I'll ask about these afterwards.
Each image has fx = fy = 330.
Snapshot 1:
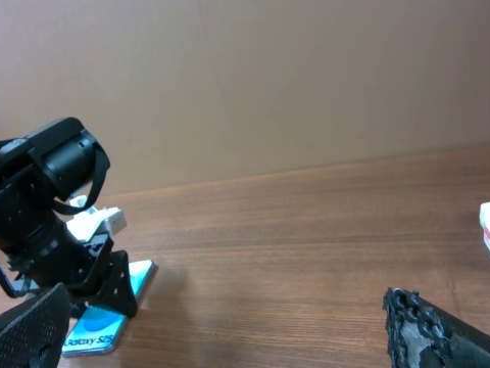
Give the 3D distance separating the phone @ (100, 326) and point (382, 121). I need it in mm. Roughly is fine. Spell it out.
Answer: five hundred nine millimetres
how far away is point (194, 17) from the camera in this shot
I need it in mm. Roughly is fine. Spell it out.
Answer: five hundred fifty-two millimetres
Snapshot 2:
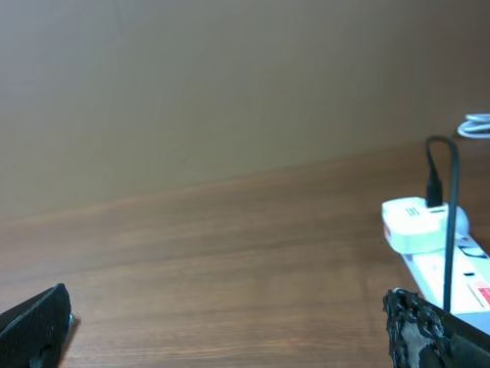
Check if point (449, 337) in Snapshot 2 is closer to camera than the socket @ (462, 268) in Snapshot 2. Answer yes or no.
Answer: yes
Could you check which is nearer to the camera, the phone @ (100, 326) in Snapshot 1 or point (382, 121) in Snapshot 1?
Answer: the phone @ (100, 326) in Snapshot 1
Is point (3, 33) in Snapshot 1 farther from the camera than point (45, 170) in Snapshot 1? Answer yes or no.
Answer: yes
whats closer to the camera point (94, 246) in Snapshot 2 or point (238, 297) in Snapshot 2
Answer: point (238, 297) in Snapshot 2
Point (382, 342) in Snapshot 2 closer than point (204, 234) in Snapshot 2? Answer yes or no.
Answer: yes
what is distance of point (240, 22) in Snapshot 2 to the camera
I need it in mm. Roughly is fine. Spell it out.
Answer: five hundred twenty-two millimetres
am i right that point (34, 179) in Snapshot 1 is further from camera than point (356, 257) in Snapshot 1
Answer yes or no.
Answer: no
